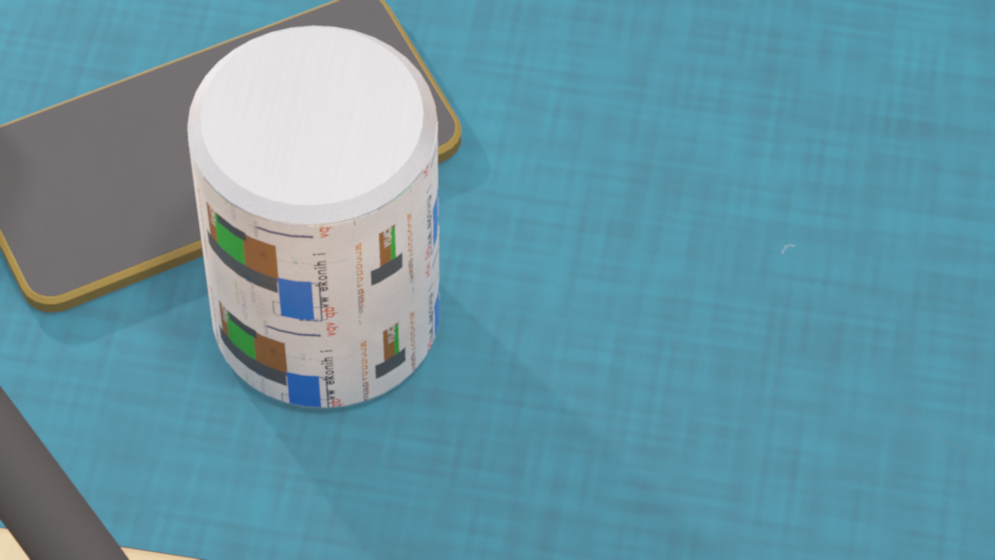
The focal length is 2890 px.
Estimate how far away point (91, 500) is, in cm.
90.9
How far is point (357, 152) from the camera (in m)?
0.849
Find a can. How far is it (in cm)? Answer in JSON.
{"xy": [318, 214], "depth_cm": 83.9}
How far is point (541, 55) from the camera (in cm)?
101.1
